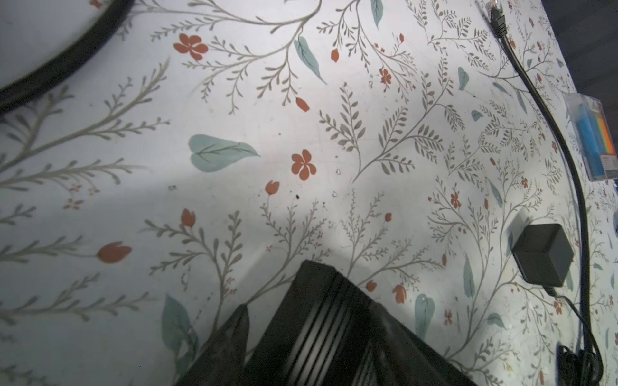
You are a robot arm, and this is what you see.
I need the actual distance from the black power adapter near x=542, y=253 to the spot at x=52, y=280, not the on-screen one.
31.9cm

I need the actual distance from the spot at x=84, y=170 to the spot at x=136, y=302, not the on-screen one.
5.3cm

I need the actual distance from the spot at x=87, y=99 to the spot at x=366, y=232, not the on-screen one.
15.0cm

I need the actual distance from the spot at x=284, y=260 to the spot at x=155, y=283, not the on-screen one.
5.6cm

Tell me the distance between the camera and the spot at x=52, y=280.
7.6cm

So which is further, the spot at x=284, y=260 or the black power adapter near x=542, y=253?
the black power adapter near x=542, y=253

